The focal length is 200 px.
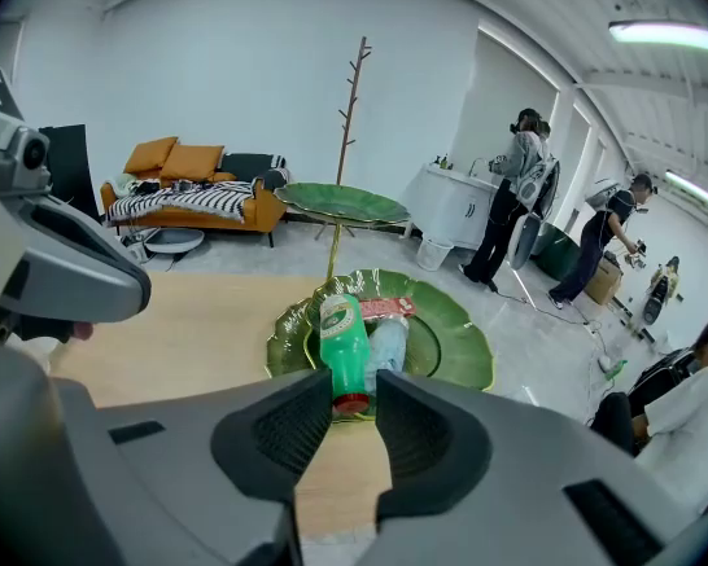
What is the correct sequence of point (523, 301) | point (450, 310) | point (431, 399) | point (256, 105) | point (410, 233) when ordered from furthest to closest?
point (410, 233) → point (523, 301) → point (256, 105) → point (450, 310) → point (431, 399)

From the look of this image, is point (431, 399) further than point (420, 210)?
No

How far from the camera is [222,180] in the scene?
1409 millimetres

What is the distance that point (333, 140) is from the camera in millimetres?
1558

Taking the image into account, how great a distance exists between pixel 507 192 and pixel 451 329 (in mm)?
1601

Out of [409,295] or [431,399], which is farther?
[409,295]

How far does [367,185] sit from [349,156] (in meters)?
0.346

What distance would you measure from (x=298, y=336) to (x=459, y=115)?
2.394m

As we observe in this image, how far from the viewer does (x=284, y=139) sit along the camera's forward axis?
4.906 feet

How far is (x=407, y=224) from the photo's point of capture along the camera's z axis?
2.100 m

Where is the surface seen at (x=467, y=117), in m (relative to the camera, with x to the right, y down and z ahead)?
(1.168, -1.682, 1.457)

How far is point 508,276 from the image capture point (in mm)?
1893

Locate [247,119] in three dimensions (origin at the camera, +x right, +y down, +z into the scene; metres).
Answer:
(-0.978, -1.486, 1.324)

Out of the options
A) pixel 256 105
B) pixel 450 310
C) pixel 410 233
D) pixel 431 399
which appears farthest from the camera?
pixel 410 233

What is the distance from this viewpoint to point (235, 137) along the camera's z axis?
1.401 m

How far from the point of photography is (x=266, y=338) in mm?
347

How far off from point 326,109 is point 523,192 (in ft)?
5.717

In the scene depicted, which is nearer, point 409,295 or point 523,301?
point 409,295

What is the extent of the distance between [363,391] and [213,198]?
163.8cm

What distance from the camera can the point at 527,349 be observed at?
1060mm

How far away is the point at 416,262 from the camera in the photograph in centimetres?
172.5

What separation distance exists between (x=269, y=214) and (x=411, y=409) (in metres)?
1.524

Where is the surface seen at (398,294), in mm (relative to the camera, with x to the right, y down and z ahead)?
(58, 15, 253)
